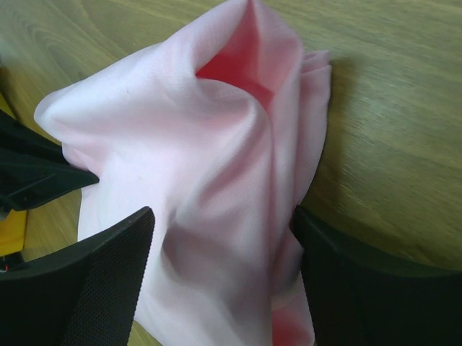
the pink cloth at column 201, row 129 sideways correction:
0.3 inches to the left.
